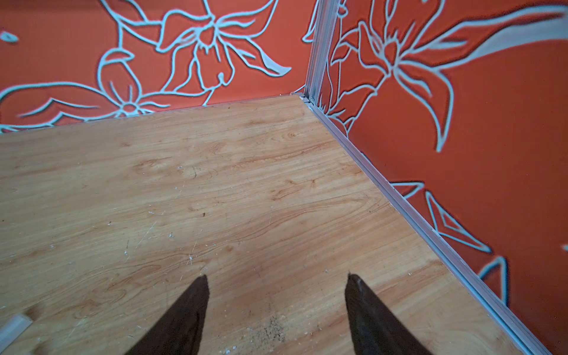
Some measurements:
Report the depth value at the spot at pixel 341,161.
38 centimeters

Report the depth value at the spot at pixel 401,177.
39 centimeters

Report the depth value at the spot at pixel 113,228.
26 centimeters

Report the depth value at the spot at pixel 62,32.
33 centimeters

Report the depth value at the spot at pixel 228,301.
22 centimeters

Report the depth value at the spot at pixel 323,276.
24 centimeters

